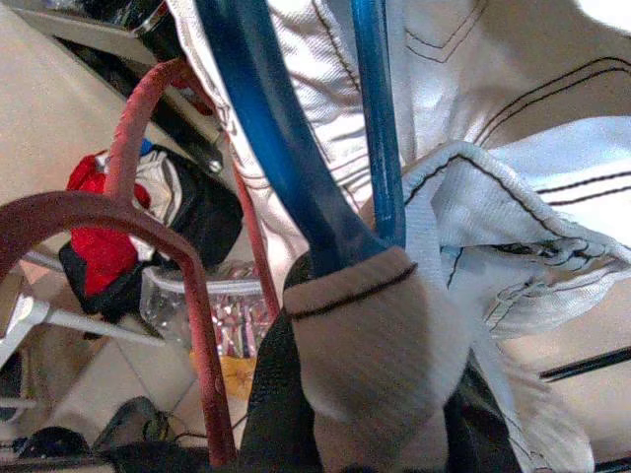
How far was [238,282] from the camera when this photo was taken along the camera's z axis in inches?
31.44

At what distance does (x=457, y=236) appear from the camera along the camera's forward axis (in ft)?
0.300

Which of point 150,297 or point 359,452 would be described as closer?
point 359,452

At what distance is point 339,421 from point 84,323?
103.2 cm

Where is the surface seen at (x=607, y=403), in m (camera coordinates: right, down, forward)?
(0.502, 0.289, 0.691)

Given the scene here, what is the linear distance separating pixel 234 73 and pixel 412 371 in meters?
0.049

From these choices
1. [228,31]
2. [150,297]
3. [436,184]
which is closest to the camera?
[228,31]

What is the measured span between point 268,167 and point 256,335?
0.841 m

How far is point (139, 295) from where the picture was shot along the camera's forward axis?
3.353 ft

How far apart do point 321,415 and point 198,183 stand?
102.1 centimetres

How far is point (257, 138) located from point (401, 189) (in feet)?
0.087

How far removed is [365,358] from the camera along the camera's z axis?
0.057 m

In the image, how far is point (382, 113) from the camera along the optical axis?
7.1cm

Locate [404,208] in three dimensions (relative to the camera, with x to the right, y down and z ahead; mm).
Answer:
(16, -5, 72)

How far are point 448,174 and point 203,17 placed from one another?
0.172 ft

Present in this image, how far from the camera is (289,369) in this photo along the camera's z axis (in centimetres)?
6.6

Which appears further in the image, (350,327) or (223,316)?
(223,316)

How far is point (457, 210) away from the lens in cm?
8.7

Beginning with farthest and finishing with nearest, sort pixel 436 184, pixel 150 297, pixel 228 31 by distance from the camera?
pixel 150 297 > pixel 436 184 > pixel 228 31

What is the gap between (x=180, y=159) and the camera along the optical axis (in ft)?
3.459

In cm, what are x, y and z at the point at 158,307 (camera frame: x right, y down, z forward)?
(-35.1, 15.9, 88.7)

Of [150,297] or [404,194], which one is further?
[150,297]

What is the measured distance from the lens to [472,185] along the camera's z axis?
3.26 inches
